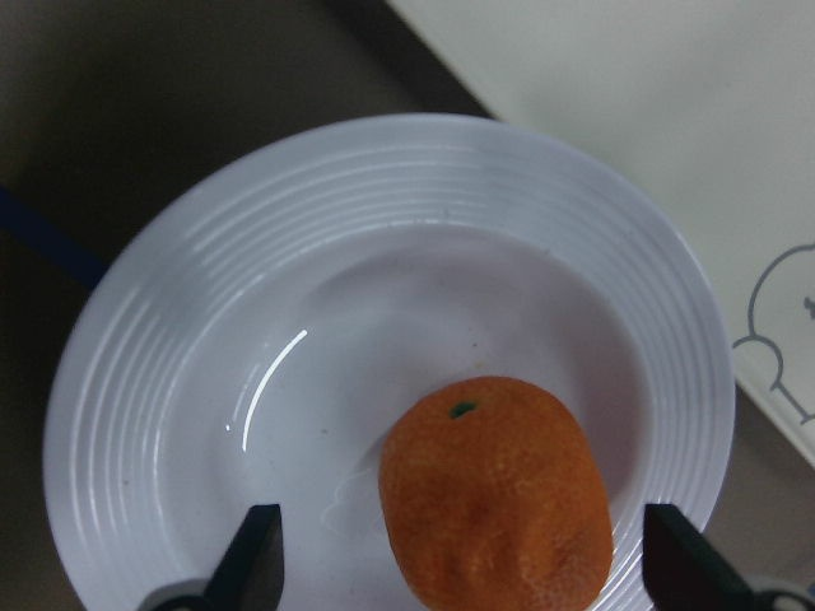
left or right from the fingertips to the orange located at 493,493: right
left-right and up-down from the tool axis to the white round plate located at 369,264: 2.7 cm to the left, 6.8 cm up
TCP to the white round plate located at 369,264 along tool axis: 5.3 cm
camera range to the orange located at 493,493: 20.2 cm
